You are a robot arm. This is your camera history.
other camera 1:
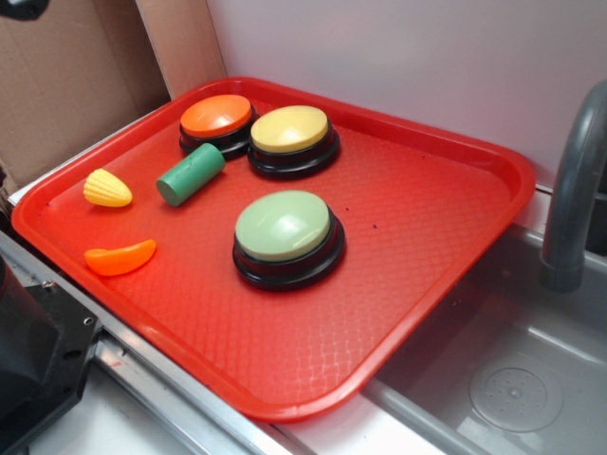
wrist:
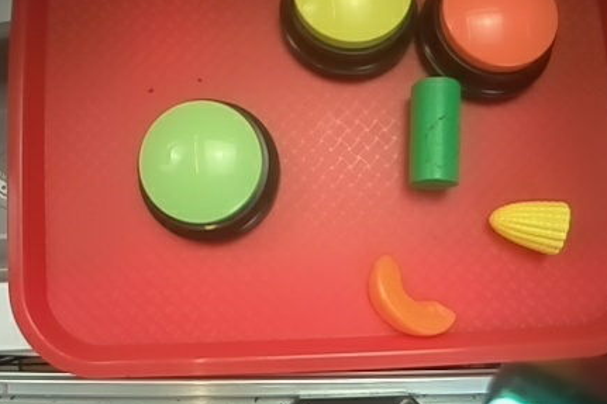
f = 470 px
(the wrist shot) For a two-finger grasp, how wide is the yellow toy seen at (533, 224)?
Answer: 1.1 inches.
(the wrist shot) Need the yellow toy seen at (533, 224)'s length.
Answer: 1.7 inches.
